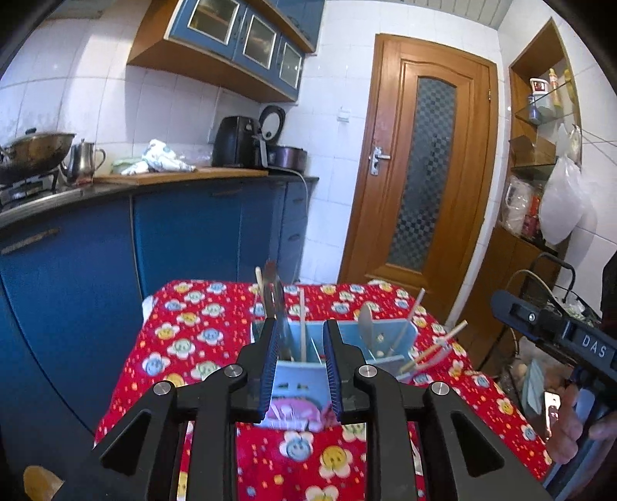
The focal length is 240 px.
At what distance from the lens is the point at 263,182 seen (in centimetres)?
98.1

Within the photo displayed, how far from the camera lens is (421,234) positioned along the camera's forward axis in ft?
4.513

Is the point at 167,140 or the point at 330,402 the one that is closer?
the point at 330,402

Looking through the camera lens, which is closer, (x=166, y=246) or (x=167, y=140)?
(x=166, y=246)

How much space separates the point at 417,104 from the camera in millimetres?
1099

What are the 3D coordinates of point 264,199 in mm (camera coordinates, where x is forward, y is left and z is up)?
(1037, 173, 289)

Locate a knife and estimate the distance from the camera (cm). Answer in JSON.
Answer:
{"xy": [278, 305], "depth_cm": 21.7}

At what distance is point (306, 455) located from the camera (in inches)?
7.49

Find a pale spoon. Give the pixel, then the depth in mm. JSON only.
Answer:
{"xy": [366, 320], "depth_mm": 239}

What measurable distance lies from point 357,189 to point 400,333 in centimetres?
129.9

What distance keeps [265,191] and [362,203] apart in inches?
26.99

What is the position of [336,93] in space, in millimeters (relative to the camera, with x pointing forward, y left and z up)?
(1274, -217, 1127)

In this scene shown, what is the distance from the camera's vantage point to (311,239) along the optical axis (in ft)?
5.513

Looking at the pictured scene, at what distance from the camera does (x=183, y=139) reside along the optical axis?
1.016 meters

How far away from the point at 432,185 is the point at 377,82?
753 millimetres

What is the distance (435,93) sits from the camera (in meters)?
1.026

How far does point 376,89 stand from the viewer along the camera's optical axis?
45.32 inches

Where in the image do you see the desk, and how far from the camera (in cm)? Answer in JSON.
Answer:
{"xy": [193, 331], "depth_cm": 33.9}

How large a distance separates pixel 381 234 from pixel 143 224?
4.335ft

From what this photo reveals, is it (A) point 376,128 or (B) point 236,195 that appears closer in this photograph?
(B) point 236,195
